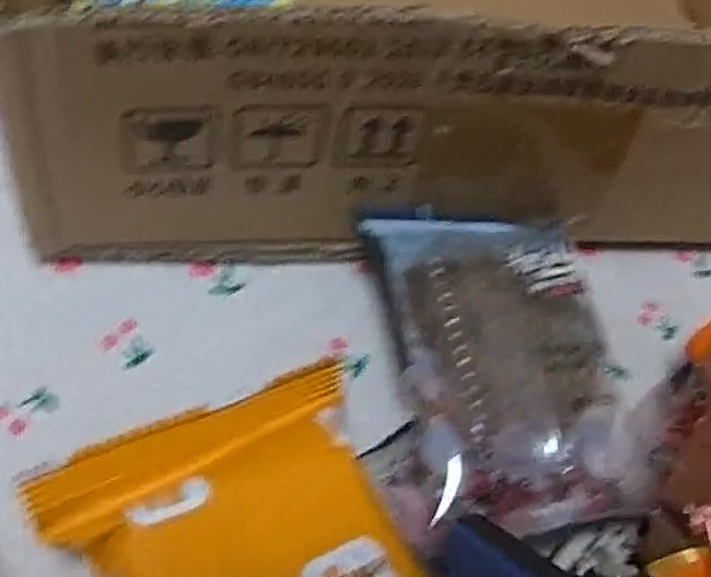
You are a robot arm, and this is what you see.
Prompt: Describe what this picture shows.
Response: Several packets lie on a floral-patterned surface in front of a cardboard box printed with handling symbols.

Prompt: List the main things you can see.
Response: Cardboard box, packets, floral-patterned surface

Prompt: How much distance separates the camera from the spot at pixel (295, 249)? [cm] No need to be exact.
Response: ~21 cm

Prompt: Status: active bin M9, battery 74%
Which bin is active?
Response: M9

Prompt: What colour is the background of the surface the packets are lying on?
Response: It is white.

Prompt: Measure the cardboard box at (418, 120) to the orange packet at (264, 567), straight line. [cm] No need to be exact.
Response: ~10 cm

Prompt: What's farther from the viewpoint: the cardboard box at (418, 120) or the orange packet at (264, 567)?
Response: the cardboard box

